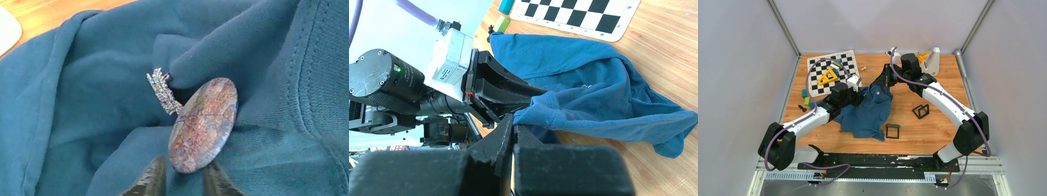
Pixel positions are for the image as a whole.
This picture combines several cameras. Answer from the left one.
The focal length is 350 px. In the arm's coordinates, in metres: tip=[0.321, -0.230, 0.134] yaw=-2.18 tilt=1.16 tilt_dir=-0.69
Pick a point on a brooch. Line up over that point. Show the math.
Brooch: at (203, 124)
Spot straight below the gripper: (184, 165)
Error right in the image: about 0.006 m
Error up in the image: about 0.015 m
Image right, in the arm's axes = (cos(yaw), sin(yaw)) = (cos(-2.18), sin(-2.18)) = (-0.572, -0.820)
Image up, in the arm's axes = (-sin(yaw), cos(yaw)) = (0.820, -0.572)
Move = error right * image right + error up * image up = 0.006 * (-0.572, -0.820) + 0.015 * (0.820, -0.572) = (0.009, -0.013) m
Goal = tip + move = (0.321, -0.230) + (0.009, -0.013) = (0.330, -0.243) m
Length of the move = sqrt(0.009^2 + (-0.013)^2) = 0.016 m
Lined up before moving (within 0.02 m)? 0.016 < 0.02, so yes
